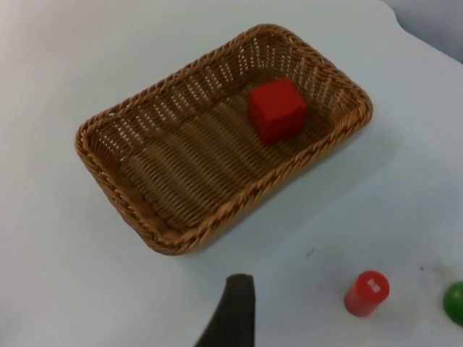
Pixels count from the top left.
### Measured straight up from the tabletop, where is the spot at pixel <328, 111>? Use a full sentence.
The spot at pixel <328, 111> is 2.1 cm above the tabletop.

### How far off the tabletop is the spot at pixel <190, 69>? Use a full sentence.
Measured up from the tabletop, the spot at pixel <190, 69> is at 6.8 cm.

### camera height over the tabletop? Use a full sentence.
The camera is 45.1 cm above the tabletop.

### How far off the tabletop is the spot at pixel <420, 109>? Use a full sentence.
Relative to the tabletop, the height of the spot at pixel <420, 109> is 0.0 cm.

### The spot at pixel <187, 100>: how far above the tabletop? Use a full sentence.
The spot at pixel <187, 100> is 3.5 cm above the tabletop.

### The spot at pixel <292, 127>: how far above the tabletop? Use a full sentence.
The spot at pixel <292, 127> is 3.7 cm above the tabletop.

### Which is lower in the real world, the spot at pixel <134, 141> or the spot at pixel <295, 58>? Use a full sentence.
Of the spot at pixel <134, 141> and the spot at pixel <295, 58>, the spot at pixel <134, 141> is lower.

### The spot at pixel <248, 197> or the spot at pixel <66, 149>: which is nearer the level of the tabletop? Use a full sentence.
The one that's lower is the spot at pixel <66, 149>.

